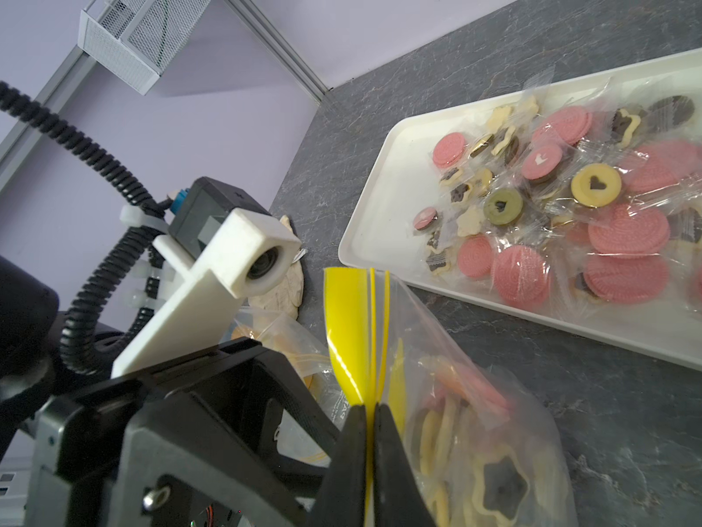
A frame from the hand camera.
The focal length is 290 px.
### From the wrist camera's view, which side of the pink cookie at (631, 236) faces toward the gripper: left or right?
Left

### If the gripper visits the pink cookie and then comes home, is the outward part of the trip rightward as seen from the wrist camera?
Yes

